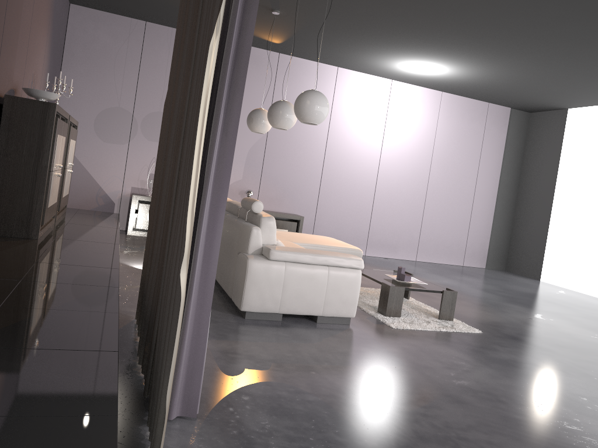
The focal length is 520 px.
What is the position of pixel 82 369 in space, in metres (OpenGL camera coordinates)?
(-0.73, -0.58, -1.75)

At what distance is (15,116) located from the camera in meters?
3.94

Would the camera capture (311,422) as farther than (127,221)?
No

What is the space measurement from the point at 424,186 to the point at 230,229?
17.9 ft

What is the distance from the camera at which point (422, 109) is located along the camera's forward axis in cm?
890

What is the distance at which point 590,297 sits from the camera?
7.80 m

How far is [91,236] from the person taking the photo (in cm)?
459

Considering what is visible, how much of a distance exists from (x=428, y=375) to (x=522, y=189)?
24.3ft

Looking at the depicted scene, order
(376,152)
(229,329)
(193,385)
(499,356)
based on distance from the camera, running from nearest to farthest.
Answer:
(193,385)
(229,329)
(499,356)
(376,152)

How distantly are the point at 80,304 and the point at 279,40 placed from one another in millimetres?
5584

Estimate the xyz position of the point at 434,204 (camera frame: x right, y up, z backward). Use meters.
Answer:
(2.38, -0.11, -9.12)

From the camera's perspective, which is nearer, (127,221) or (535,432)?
(535,432)

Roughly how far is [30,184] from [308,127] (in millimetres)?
4898

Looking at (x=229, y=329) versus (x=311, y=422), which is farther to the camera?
(x=229, y=329)

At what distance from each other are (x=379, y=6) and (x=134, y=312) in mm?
3909

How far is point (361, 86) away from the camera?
8.50 m

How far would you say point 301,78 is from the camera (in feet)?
26.7

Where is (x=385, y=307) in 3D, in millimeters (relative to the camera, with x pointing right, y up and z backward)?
(749, -940, -4470)

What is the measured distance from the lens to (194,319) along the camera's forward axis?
210 cm

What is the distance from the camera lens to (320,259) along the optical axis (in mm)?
3891

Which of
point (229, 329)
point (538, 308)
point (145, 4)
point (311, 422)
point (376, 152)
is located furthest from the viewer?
point (376, 152)

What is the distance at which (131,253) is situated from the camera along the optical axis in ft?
18.8

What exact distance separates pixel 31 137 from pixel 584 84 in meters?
6.96
